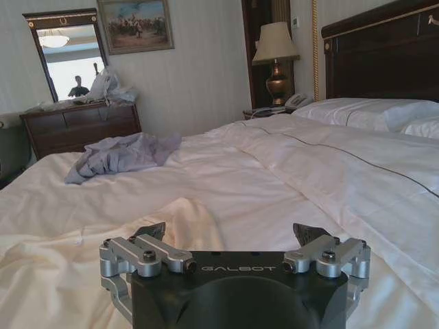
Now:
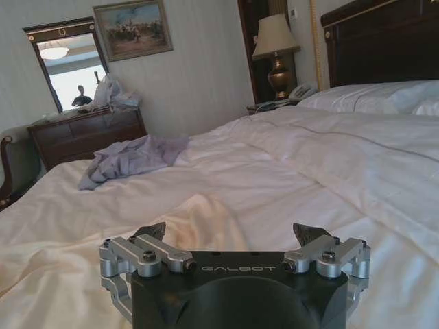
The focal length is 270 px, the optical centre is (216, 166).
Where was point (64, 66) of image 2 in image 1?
[62, 55]
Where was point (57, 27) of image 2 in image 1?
[59, 16]
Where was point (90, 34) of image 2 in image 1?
[92, 25]
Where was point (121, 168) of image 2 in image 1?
[110, 164]
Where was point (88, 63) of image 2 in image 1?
[87, 54]
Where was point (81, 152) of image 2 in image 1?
[74, 144]
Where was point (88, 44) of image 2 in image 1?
[89, 35]
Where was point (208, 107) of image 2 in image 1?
[205, 108]
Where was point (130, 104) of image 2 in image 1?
[127, 99]
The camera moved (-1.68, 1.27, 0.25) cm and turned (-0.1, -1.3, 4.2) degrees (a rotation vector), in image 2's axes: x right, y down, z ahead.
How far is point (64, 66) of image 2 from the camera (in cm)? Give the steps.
Same point in image 1: (62, 55)
Lens distortion: small
Without the rotation = (62, 55) rotated by (0.1, 1.3, -4.2) degrees = (62, 67)
Disparity in x = 62 − 64 = -2 px, too small to triangulate
Depth ≈ 309.0 cm
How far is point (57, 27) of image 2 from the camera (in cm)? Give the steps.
Same point in image 1: (59, 16)
Lens distortion: small
Without the rotation = (59, 16) rotated by (0.1, 1.3, -4.2) degrees = (57, 29)
Disparity in y = 29 − 27 = 2 px, too small to triangulate
Depth ≈ 298.2 cm
